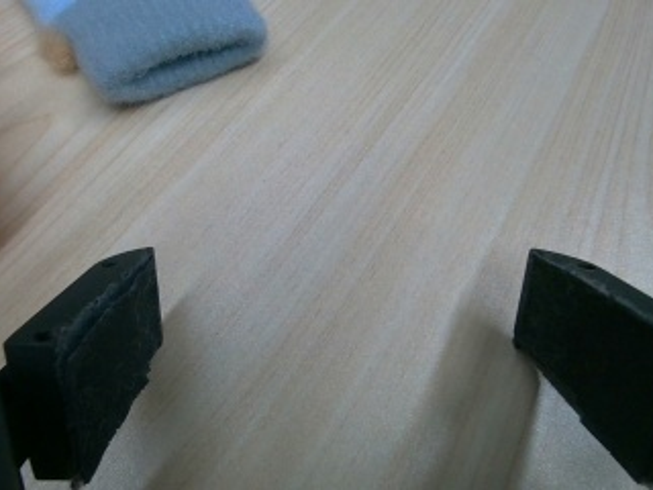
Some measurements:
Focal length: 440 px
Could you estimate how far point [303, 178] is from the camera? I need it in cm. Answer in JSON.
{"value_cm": 12.3}
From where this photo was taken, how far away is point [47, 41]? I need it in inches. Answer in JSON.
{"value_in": 5.5}
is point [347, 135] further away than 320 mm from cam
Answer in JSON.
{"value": false}
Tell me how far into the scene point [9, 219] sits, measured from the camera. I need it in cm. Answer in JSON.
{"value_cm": 11.2}
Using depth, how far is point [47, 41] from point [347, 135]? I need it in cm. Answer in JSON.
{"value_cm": 10.4}
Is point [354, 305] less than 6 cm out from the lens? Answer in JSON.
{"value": false}
